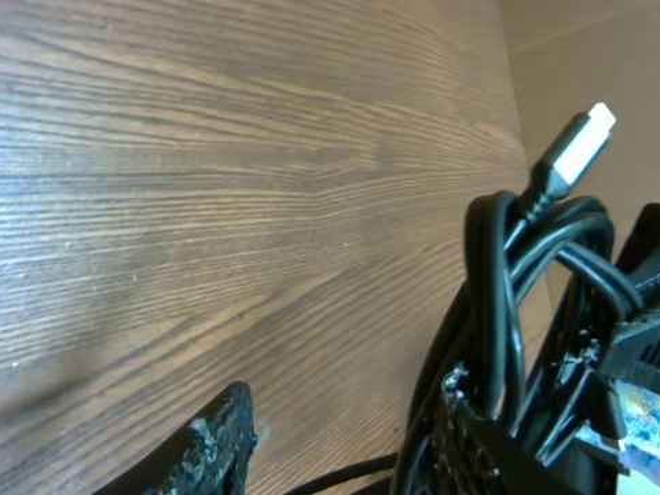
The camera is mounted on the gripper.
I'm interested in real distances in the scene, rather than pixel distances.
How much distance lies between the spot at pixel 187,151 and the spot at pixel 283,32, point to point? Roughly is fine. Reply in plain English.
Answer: The vector from the spot at pixel 187,151 to the spot at pixel 283,32 has a length of 15 cm.
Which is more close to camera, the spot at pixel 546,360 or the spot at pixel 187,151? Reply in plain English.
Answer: Of the spot at pixel 546,360 and the spot at pixel 187,151, nearest the camera position is the spot at pixel 546,360.
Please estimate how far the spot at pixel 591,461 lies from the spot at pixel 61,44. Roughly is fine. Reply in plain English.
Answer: The straight-line distance between the spot at pixel 591,461 and the spot at pixel 61,44 is 47 cm.
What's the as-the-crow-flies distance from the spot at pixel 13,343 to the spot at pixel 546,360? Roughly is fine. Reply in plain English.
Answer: The actual distance between the spot at pixel 13,343 and the spot at pixel 546,360 is close to 23 cm.
